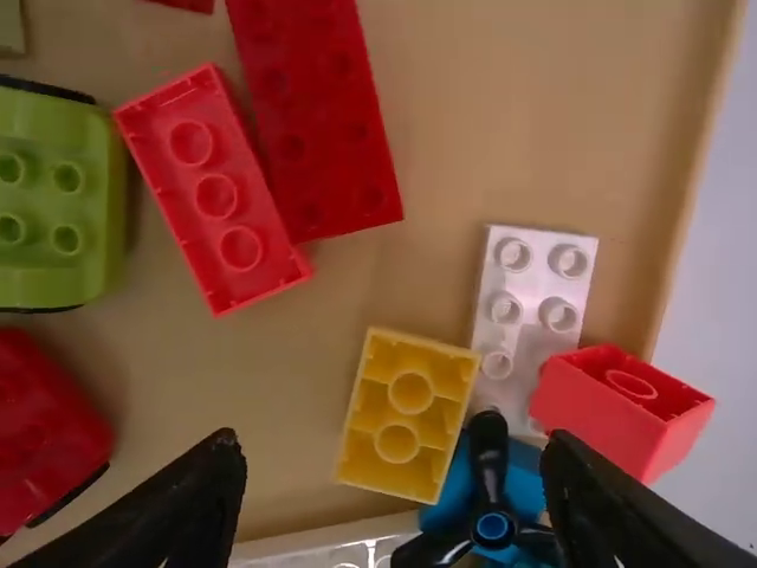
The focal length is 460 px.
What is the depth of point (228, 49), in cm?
13.5
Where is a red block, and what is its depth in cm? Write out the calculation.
Pixel: (329, 170)
Edges: (257, 123), (376, 95)
Apparent size = √((376 - 257)² + (123 - 95)²) = 122 px
Actual size ≈ 3.1 cm
Distance = focal length · actual size / apparent size = 460 · 3.1 / 122 = 11.7 cm
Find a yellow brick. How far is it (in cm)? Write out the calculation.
Pixel: (414, 383)
Edges: (351, 402), (458, 429)
Apparent size = √((458 - 351)² + (429 - 402)²) = 110 px
Actual size ≈ 3.2 cm
Distance = focal length · actual size / apparent size = 460 · 3.2 / 110 = 13.4 cm
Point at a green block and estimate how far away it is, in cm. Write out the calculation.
Pixel: (62, 147)
Edges: (62, 98), (62, 307)
Apparent size = 307 - 98 = 209 px
Actual size ≈ 5.6 cm
Distance = focal length · actual size / apparent size = 460 · 5.6 / 209 = 12.3 cm
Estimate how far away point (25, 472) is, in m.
0.135
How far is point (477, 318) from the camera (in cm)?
13.9
